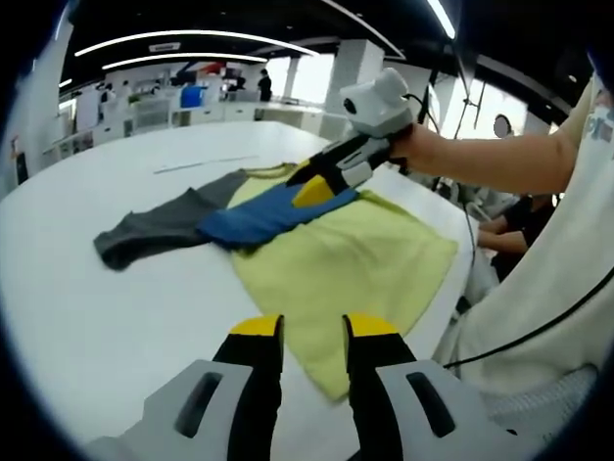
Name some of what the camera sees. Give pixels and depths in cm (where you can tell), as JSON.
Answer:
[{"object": "garment", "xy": [236, 217], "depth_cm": 28.5}, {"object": "shirt", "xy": [354, 261], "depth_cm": 27.0}, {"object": "table", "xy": [109, 310]}]

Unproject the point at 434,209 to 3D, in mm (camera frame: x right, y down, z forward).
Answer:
(345, -56, 488)

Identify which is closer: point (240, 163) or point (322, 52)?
point (240, 163)

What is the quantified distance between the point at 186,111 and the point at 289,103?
9.474 ft

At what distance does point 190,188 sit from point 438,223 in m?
0.533

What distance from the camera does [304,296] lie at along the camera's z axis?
214 mm

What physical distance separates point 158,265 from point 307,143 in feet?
2.347

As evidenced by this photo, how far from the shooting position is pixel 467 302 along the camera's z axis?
654mm

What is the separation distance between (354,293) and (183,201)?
0.989 ft

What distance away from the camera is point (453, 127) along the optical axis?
10.392 ft

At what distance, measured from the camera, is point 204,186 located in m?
0.359

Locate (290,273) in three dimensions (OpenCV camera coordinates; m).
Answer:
(-0.019, 0.049, 0.235)

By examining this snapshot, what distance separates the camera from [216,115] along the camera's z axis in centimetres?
192.6

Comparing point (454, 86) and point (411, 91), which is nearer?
point (454, 86)

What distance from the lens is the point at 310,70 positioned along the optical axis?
174.00 inches

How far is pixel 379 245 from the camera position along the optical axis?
310 millimetres

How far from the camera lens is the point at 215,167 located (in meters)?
0.442

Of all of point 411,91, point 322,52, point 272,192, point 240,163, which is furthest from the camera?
point 322,52
